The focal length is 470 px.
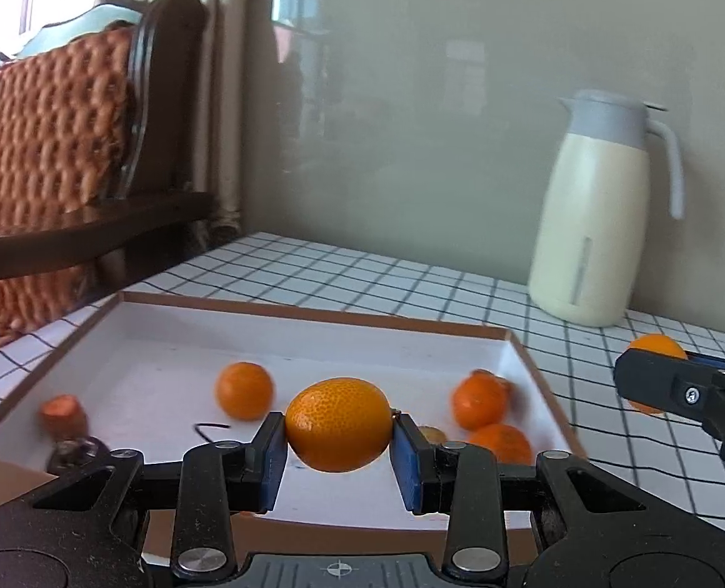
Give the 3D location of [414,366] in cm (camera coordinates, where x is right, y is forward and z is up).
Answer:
(4.2, 36.8, -5.7)

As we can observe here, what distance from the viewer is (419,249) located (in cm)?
69.4

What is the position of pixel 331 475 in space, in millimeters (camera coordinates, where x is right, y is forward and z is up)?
(-17, 256, -105)

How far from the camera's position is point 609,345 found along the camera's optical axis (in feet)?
1.52

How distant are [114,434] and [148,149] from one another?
48.4 cm

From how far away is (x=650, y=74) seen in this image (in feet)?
1.64

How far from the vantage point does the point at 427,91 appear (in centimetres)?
62.1

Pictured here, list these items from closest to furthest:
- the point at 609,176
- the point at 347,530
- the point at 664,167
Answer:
the point at 347,530
the point at 609,176
the point at 664,167

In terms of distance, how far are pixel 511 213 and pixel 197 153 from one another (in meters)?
0.49

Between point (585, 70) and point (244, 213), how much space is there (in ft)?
1.93

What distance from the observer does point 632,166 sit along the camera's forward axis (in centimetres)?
44.3

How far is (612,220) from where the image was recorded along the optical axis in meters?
0.46

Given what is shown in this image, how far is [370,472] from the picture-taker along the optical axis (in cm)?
26.2

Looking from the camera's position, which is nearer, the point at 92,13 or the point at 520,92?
the point at 520,92

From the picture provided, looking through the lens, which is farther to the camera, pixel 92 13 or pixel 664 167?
pixel 92 13

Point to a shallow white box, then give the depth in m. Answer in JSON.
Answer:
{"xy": [315, 328], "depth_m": 0.366}

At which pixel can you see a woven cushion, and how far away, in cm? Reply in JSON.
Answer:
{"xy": [3, 163], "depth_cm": 67.5}

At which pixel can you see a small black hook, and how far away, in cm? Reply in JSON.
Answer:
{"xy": [200, 426], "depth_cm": 28.2}

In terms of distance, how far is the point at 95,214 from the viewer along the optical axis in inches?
20.32

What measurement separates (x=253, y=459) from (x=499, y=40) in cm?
64.2
